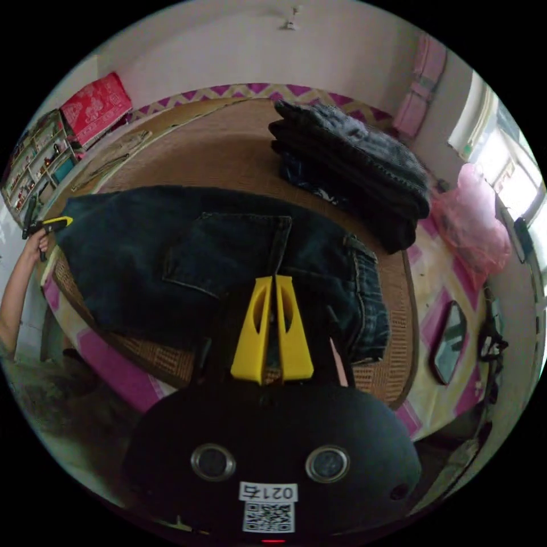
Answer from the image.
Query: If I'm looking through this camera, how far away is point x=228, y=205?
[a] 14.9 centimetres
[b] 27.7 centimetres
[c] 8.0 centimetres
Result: b
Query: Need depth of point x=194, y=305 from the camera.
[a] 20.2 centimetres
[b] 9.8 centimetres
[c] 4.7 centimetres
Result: a
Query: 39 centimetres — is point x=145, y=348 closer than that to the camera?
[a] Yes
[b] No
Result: a
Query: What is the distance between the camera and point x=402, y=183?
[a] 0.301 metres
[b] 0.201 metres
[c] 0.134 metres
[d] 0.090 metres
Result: b
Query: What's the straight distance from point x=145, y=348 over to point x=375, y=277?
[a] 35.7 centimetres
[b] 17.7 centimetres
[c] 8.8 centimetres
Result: a
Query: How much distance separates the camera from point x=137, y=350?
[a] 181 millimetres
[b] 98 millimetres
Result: a
